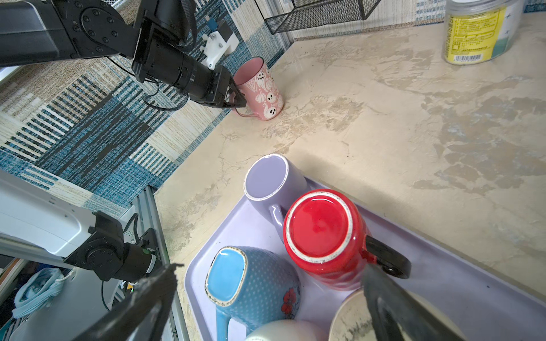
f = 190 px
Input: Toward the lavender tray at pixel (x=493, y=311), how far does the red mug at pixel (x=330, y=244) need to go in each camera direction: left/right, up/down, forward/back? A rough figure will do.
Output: 5 inches to the right, 2 inches down, 1 inch back
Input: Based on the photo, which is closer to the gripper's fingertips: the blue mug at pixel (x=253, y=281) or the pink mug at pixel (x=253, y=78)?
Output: The blue mug
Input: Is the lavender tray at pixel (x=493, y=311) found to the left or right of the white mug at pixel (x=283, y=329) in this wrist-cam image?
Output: Right
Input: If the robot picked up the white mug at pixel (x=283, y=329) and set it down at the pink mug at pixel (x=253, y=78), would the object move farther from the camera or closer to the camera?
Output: Farther
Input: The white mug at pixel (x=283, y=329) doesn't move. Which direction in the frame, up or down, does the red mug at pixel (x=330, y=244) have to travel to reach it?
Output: Down
